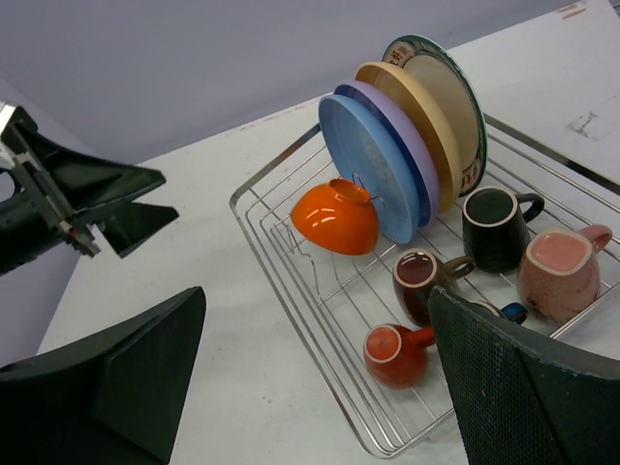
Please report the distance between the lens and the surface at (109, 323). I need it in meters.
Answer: ~0.708m
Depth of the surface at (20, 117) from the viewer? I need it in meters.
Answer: ~0.345m
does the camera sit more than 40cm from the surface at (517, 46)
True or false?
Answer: True
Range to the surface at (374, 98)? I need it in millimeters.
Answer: ~376mm
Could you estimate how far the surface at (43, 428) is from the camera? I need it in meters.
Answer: ~0.062m
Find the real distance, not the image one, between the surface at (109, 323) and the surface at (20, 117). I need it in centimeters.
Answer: ~46.7cm
